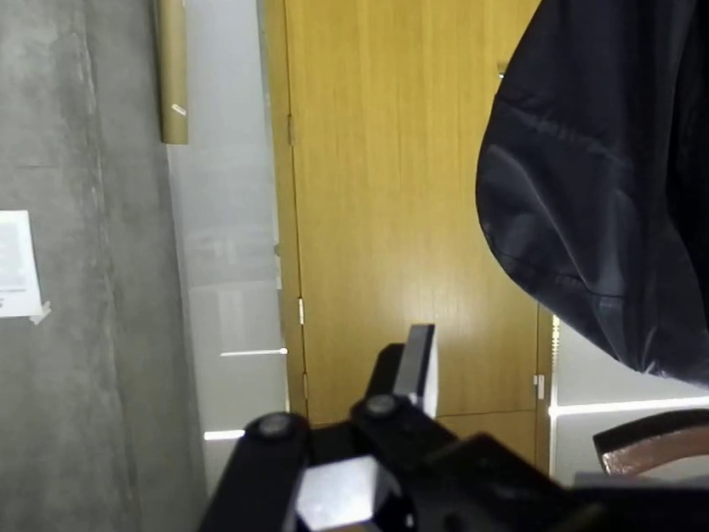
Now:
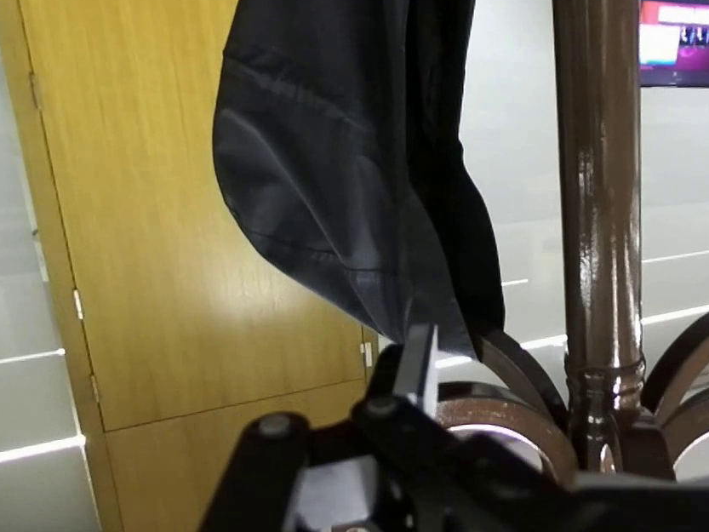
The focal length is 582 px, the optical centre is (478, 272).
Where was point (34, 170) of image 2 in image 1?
[282, 195]
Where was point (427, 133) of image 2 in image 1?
[682, 169]
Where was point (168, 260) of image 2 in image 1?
[374, 279]
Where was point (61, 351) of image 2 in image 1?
[284, 351]
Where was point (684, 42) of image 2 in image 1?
out of view
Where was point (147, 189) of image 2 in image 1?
[364, 215]
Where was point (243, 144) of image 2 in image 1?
[505, 175]
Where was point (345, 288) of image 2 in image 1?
[585, 312]
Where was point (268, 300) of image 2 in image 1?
[454, 323]
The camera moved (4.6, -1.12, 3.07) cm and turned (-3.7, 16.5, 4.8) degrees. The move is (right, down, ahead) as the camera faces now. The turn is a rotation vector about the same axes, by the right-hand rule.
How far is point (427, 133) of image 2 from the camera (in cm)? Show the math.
Match in image 1: (682, 169)
Lens distortion: small
Without the rotation = (682, 169) rotated by (3.7, -16.5, -4.8) degrees = (498, 127)
Disparity in x = 498 - 427 = 71 px
Pixels from centre = 498 - 478 = 20 px
Depth = (focal length * move right - pixels from centre * move ahead) / disparity = (582 * 4.6 - 20 * 3.07) / 71 = (2677.2 - 61.4) / 71 = 2615.8 / 71 = 36.8 cm
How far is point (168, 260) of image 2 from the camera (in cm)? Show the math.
Match in image 1: (374, 279)
Lens distortion: small
Without the rotation = (374, 279) rotated by (3.7, -16.5, -4.8) degrees = (186, 257)
Disparity in x = 186 - 168 = 18 px
Pixels from centre = 186 - 478 = -292 px
Depth = (focal length * move right - pixels from centre * move ahead) / disparity = (582 * 4.6 - (-292) * 3.07) / 18 = (2677.2 - (-896.44)) / 18 = 3573.64 / 18 = 198.5 cm
